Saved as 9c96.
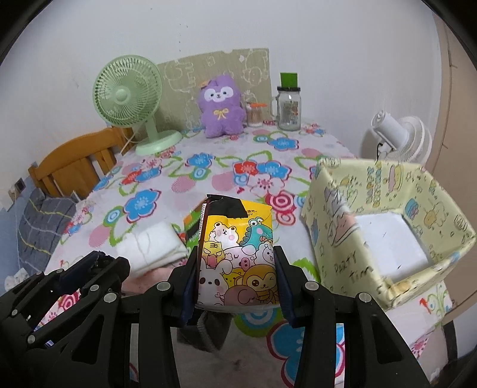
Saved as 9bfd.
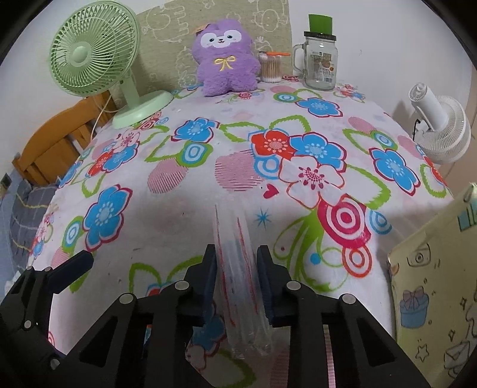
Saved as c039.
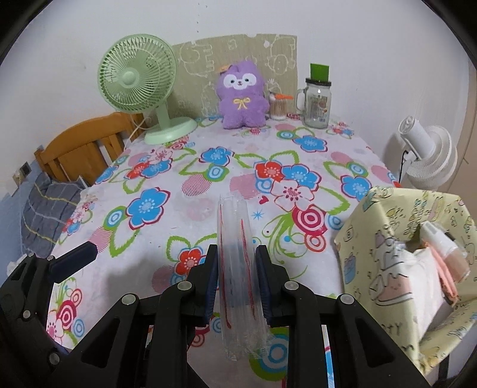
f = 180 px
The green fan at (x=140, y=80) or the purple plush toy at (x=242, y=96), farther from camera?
The purple plush toy.
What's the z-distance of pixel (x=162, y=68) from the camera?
30.0cm.
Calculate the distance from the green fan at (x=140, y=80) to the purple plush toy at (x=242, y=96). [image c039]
26.0cm.
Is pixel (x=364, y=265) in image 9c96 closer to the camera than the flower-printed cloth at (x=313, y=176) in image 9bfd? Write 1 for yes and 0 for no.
1
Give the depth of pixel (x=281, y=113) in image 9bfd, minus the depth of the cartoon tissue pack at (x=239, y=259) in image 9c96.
15.9cm.
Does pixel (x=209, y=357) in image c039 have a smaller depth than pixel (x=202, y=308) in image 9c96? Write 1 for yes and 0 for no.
0
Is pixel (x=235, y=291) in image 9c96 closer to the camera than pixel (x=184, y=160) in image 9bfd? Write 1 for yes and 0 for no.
1
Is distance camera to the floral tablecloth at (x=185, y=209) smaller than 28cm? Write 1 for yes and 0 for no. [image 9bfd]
1
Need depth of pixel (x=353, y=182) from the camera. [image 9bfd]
16.0cm.
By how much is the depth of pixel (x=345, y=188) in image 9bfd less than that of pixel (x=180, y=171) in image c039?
18.6cm.
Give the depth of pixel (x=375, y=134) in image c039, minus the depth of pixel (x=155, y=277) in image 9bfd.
42.0cm.
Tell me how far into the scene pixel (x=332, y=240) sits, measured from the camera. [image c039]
20.7cm.
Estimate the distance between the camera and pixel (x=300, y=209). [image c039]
24.9cm.
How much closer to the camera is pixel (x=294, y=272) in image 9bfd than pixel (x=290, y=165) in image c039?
20.4cm.
